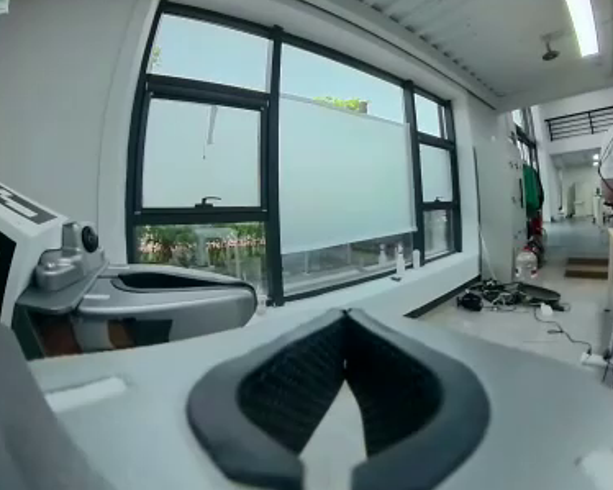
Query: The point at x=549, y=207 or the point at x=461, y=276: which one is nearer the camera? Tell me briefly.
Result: The point at x=461, y=276 is in front.
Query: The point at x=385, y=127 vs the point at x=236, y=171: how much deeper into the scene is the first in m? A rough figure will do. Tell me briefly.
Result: The point at x=385, y=127 sits 0.6 m further back.
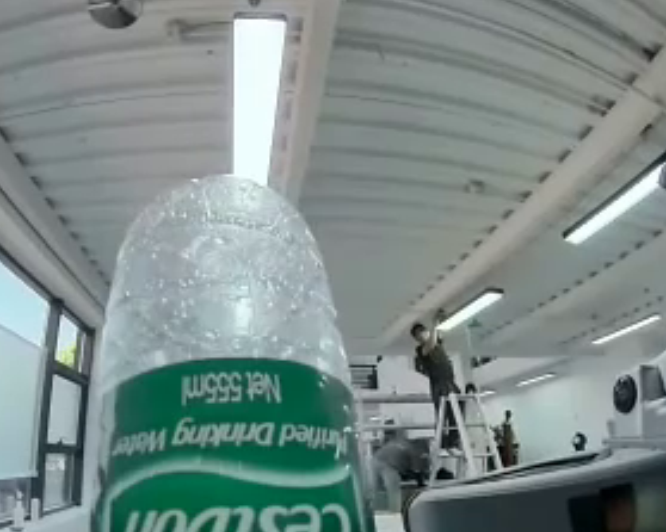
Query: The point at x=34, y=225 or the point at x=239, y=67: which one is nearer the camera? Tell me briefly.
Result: The point at x=239, y=67 is in front.
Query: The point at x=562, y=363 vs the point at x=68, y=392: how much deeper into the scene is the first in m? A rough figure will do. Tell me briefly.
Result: The point at x=562, y=363 sits 2.6 m further back.
